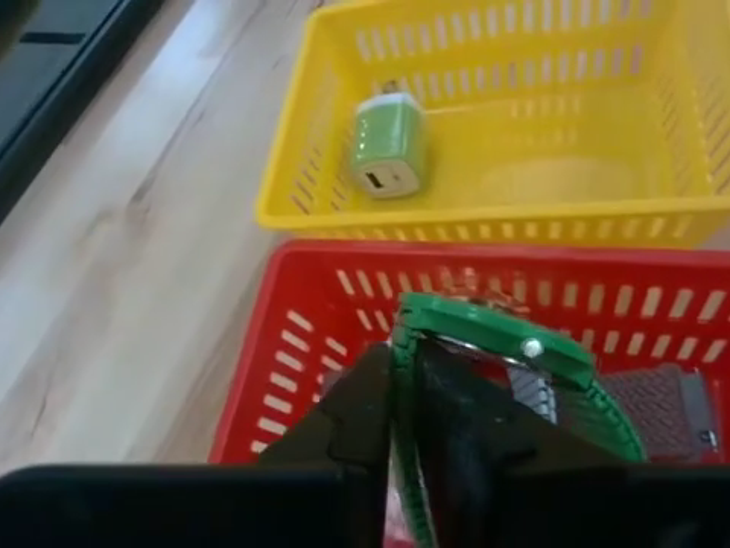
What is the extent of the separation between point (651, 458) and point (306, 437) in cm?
11.4

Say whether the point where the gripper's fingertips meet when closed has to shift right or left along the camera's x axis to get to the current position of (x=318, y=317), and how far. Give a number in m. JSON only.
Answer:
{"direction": "left", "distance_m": 0.025}

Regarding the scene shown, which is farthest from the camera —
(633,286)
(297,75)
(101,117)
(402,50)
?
(101,117)

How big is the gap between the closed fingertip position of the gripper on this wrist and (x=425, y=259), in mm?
43

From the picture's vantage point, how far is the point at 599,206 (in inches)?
5.33

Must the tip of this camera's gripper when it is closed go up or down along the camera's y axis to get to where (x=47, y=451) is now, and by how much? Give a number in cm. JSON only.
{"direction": "down", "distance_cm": 6.0}

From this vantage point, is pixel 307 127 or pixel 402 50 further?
pixel 402 50

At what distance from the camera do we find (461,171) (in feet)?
0.727

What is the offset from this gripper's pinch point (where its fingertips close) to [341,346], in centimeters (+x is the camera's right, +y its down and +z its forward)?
(-1.8, 0.7, 7.5)

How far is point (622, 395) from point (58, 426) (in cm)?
23.4

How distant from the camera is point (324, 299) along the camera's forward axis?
0.171 m

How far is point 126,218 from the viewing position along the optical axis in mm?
276

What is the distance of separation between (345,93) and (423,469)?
18.1 centimetres

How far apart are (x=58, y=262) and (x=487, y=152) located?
9.45 inches

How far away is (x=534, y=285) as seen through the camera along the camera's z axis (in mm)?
140

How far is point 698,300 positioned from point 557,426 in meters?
0.086

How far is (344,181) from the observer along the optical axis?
21.7 cm

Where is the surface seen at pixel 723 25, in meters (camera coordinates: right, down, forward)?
(0.111, -0.077, 0.154)

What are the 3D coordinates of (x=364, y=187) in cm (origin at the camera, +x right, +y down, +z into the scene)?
(0.0, -3.8, 21.6)

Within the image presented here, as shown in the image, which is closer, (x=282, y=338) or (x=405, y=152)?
(x=282, y=338)

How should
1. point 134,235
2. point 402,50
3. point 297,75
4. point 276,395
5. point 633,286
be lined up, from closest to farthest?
point 633,286 < point 276,395 < point 297,75 < point 402,50 < point 134,235

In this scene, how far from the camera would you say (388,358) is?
9.6 cm

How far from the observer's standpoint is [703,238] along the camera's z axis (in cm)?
14.1

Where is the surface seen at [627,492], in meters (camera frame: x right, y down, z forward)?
(0.019, 0.016, 0.035)

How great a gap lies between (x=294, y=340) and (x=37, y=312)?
18.3cm

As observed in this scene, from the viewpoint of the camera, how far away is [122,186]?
290mm

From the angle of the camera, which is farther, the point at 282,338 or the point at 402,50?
the point at 402,50
